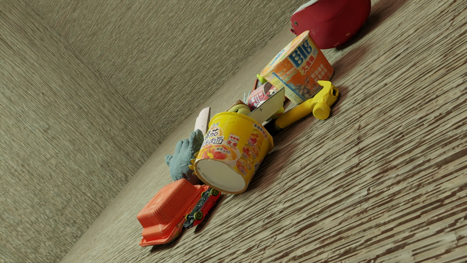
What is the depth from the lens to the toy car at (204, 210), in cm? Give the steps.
Edge pixels: (214, 189), (187, 228)
Actual size parallel to the image plane ≈ 10.0 cm
Size in pixels = √((214 − 187)² + (228 − 189)²) = 47 px
Focal length ≈ 330 px
Distance = focal length × actual size ÷ size in pixels = 330 × 10.0 ÷ 47 = 70.2 cm
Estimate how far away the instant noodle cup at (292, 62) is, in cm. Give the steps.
Edge pixels: (262, 76), (308, 30)
Actual size parallel to the image plane ≈ 15.4 cm
Size in pixels = √((308 − 262)² + (76 − 30)²) = 65 px
Distance = focal length × actual size ÷ size in pixels = 330 × 15.4 ÷ 65 = 78.2 cm
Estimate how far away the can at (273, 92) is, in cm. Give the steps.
Edge pixels: (286, 98), (266, 120)
Actual size parallel to the image plane ≈ 8.2 cm
Size in pixels = √((286 − 266)² + (120 − 98)²) = 30 px
Distance = focal length × actual size ÷ size in pixels = 330 × 8.2 ÷ 30 = 90.2 cm
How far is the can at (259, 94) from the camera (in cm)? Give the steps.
Edge pixels: (247, 104), (272, 84)
Actual size parallel to the image plane ≈ 9.3 cm
Size in pixels = √((272 − 247)² + (104 − 84)²) = 32 px
Distance = focal length × actual size ÷ size in pixels = 330 × 9.3 ÷ 32 = 95.9 cm
